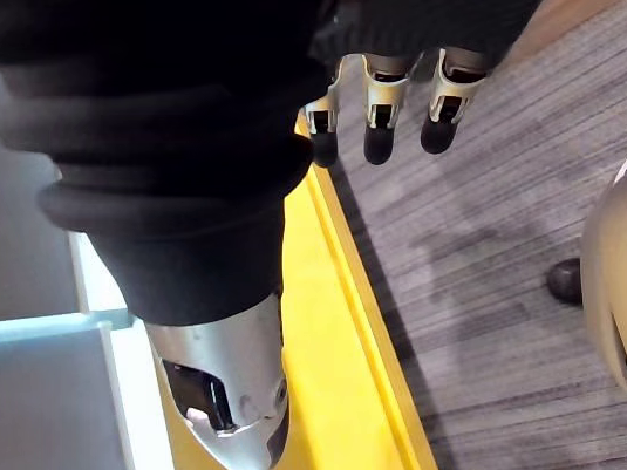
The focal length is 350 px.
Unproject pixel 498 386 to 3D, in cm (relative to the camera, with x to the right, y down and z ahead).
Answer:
(29.5, 24.0, 55.6)

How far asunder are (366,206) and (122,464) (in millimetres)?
869

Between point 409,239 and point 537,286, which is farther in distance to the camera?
point 409,239

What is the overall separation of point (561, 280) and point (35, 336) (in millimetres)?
1093

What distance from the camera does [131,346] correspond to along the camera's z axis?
101.8cm

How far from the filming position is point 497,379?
558 mm

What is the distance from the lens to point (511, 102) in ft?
1.894

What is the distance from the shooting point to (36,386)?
826 millimetres

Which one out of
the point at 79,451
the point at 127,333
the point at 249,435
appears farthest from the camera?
the point at 127,333

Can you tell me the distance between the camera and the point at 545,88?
1.812 feet

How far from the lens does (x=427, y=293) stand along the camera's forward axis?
2.070 feet

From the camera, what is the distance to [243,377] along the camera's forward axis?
0.279ft

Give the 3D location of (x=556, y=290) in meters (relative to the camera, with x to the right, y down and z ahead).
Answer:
(0.358, 0.081, 0.514)

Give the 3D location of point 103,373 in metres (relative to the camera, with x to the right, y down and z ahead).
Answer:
(-0.543, 0.359, 0.941)

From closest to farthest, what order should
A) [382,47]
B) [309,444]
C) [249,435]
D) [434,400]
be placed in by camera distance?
[382,47] < [249,435] < [309,444] < [434,400]

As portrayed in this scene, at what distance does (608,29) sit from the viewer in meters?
0.512

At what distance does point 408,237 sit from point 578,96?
333 millimetres

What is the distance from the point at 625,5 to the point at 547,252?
0.376 m

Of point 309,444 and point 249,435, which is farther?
point 309,444

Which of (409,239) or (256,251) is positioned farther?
(409,239)

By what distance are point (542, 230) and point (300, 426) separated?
464 mm

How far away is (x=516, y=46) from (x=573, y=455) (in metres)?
0.618

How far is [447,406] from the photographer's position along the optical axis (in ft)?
1.960
